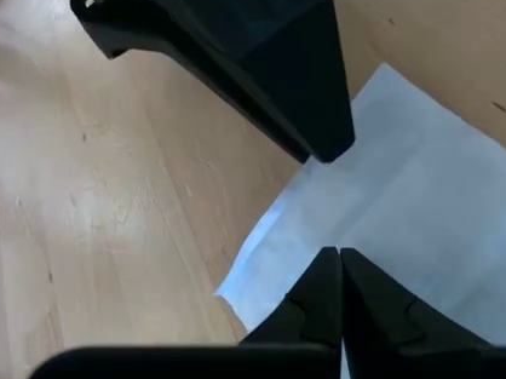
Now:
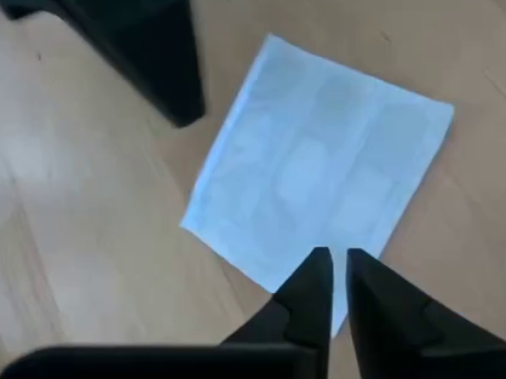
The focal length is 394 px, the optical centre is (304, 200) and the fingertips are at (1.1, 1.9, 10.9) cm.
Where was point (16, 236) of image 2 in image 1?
[46, 335]
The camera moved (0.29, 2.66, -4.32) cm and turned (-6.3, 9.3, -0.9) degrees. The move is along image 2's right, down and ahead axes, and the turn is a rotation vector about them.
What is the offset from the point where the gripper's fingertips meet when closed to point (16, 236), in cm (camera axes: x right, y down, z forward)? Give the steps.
Match in image 1: (46, 335)
Lens distortion: small
Corrected for the turn = (46, 335) rotated by (6.3, -9.3, 0.9) degrees = (-48, 298)
Parallax in x = -48 − 16 = -64 px
Pixels from centre = -48 − 304 = -352 px
Depth = (focal length × move right − pixels from centre × move ahead) ÷ parallax = (394 × 0.29 − (-352) × (-4.32)) ÷ (-64) = (114.26 − 1520.64) ÷ (-64) = -1406.38 ÷ (-64) = 22.0 cm
Right of the camera ≈ -16.3 cm
Down from the camera ≈ 2.1 cm
From the fingertips = (right, down, depth) − fingertips = (-16.3, 2.1, 22.0) − (1.1, 1.9, 10.9) = (-17.4, 0.2, 11.1) cm
Is that point where the fingertips would close? no
